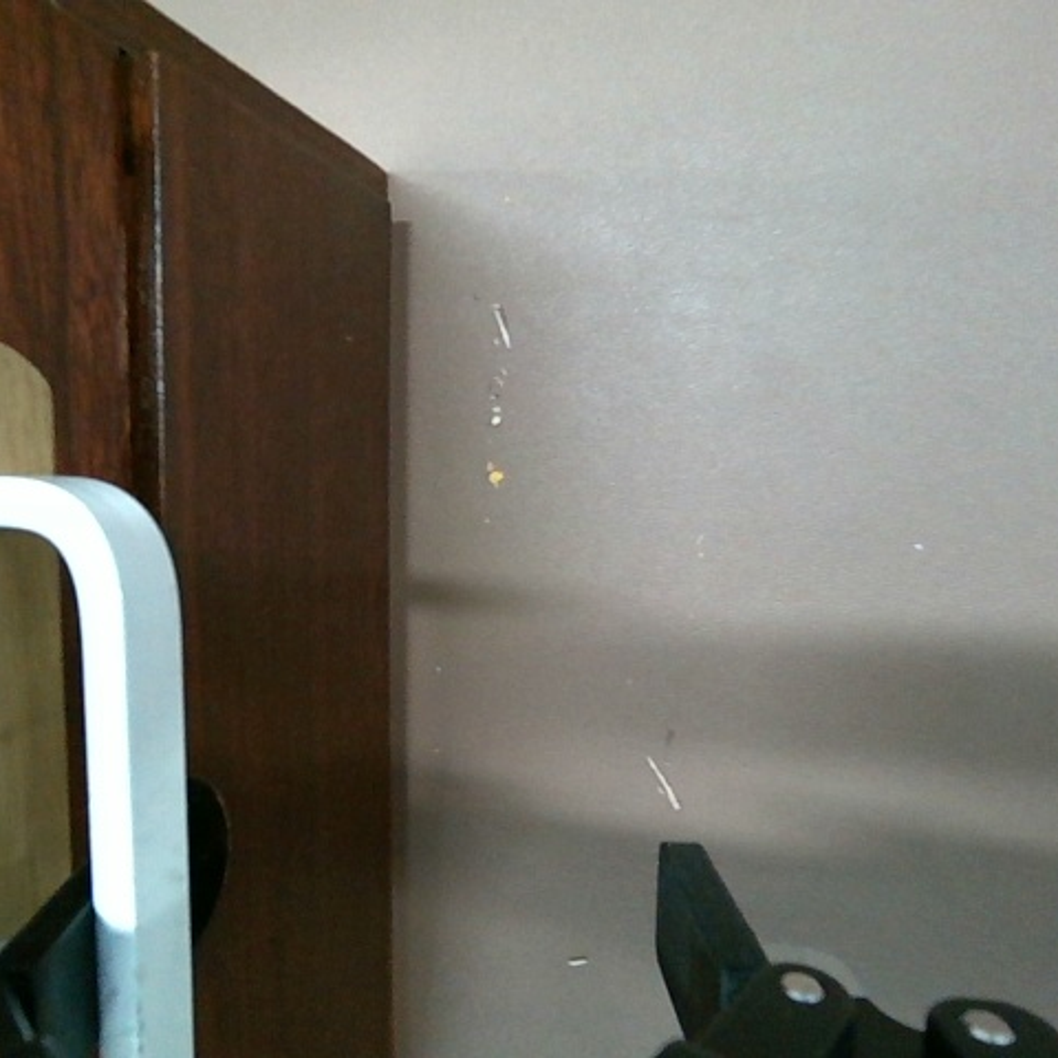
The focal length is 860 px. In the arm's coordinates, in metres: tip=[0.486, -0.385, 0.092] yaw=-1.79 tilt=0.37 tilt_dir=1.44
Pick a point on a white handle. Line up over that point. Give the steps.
White handle: pixel (111, 545)
Going straight down, the gripper lands at: (552, 704)
Error right in the image ≈ -0.022 m
Error up in the image ≈ 0.067 m
Image right, in the arm's axes = (cos(yaw), sin(yaw)) = (cos(-1.79), sin(-1.79)) = (-0.217, -0.976)
Image up, in the arm's axes = (-sin(yaw), cos(yaw)) = (0.976, -0.217)
Move = error right × image right + error up × image up = -0.022 × (-0.217, -0.976) + 0.067 × (0.976, -0.217) = (0.070, 0.007) m
Goal = tip + move = (0.486, -0.385) + (0.070, 0.007) = (0.556, -0.378) m
Length of the move = √(0.070² + 0.007²) = 0.070 m
Lined up already (within 0.02 m)? 0.070 ≥ 0.02, so no
